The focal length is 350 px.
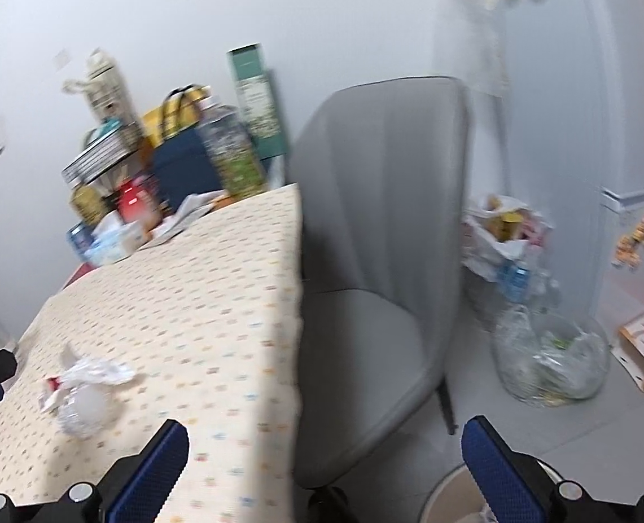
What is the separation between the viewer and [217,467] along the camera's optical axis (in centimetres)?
20.5

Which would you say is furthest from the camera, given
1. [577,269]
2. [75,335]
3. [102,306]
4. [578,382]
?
[577,269]

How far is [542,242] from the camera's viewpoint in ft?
3.15

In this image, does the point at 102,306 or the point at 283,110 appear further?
the point at 283,110

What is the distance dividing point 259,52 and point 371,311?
773mm

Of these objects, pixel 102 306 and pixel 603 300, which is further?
pixel 603 300

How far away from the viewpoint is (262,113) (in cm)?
94.3

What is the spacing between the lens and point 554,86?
26.23 inches

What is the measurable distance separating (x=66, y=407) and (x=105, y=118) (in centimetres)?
97.5

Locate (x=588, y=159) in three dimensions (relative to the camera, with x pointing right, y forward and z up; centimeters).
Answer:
(65.9, 65.5, 29.2)

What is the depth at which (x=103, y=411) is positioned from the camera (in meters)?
0.26

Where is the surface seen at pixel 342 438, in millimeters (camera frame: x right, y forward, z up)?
(35, 514, -288)

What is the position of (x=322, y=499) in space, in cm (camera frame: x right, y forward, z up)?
(0.1, 62.5, -51.2)

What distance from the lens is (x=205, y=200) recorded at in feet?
2.48

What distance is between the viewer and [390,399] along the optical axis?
21.64 inches

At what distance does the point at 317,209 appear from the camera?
0.80 meters

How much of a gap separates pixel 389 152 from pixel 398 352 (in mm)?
383

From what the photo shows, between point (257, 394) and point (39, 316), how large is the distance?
2.429 ft

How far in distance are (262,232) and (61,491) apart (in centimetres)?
44.1

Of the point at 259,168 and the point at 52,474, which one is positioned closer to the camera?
the point at 52,474

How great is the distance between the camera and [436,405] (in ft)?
3.15

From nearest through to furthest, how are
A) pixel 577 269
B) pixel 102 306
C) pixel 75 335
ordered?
1. pixel 75 335
2. pixel 102 306
3. pixel 577 269

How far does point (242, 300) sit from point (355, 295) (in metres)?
0.47
